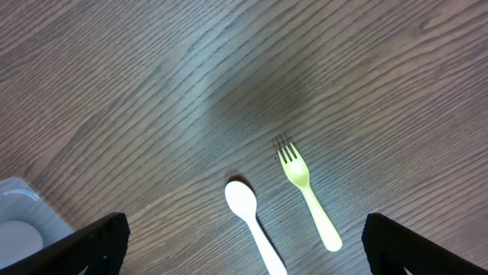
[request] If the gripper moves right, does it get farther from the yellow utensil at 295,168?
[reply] No
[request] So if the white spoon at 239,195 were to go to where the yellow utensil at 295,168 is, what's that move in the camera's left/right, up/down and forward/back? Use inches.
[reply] 2.5 to the right, then 1.3 up, then 0.4 back
